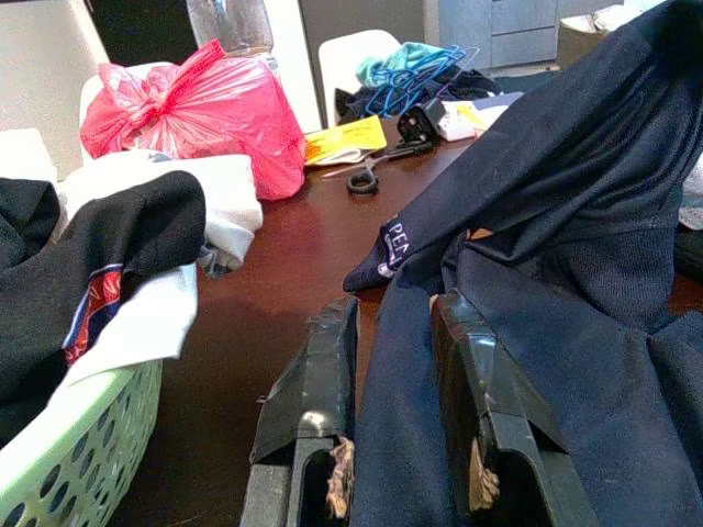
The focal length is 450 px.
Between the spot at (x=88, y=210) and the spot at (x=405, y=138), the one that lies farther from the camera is the spot at (x=405, y=138).
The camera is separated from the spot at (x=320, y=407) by 6.8 centimeters.
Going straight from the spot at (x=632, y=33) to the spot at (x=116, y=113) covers 39.3 centimeters.
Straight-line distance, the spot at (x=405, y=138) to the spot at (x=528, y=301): 31.8 centimeters.
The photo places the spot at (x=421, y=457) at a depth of 16.4 centimeters.
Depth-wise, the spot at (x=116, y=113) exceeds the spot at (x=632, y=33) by 21.5 centimeters.
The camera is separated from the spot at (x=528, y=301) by 22.7 centimeters.
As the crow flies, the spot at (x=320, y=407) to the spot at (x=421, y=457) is 11.2 centimeters.
